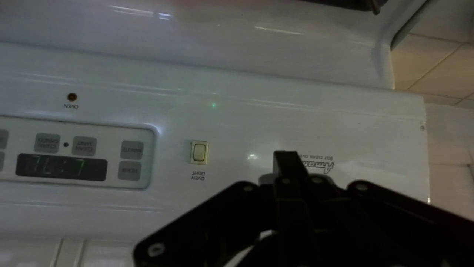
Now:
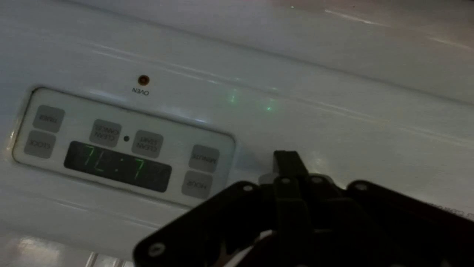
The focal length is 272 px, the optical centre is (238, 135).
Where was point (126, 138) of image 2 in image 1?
[65, 144]
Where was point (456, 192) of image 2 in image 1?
[316, 144]
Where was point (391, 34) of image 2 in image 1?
[274, 32]
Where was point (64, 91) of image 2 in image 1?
[5, 115]
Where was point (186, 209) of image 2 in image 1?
[123, 190]
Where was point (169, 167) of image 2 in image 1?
[105, 161]
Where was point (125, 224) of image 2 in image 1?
[76, 210]
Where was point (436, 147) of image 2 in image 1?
[300, 115]
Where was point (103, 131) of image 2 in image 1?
[45, 142]
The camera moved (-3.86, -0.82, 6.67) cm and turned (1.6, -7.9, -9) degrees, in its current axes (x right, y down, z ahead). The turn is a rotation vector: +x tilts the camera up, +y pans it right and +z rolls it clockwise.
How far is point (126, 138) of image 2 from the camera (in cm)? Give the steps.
In image 1: (65, 144)
Lens distortion: small
Corrected for the turn = (65, 144) rotated by (-1.6, 7.9, 9) degrees = (114, 128)
Disparity in x = 114 - 126 = -12 px
Pixels from centre = 114 - 238 = -124 px
Depth = (focal length * move right - pixels from centre * move ahead) / disparity = (272 * (-3.86) - (-124) * 6.67) / (-12) = (-1049.92 - (-827.08)) / (-12) = -222.84 / (-12) = 18.6 cm
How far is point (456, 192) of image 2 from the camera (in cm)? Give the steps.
In image 1: (316, 144)
Lens distortion: small
Corrected for the turn = (316, 144) rotated by (-1.6, 7.9, 9) degrees = (355, 168)
Disparity in x = 355 - 456 = -101 px
Pixels from centre = 355 - 238 = 117 px
Depth = (focal length * move right - pixels from centre * move ahead) / disparity = (272 * (-3.86) - 117 * 6.67) / (-101) = (-1049.92 - 780.39) / (-101) = -1830.31 / (-101) = 18.1 cm
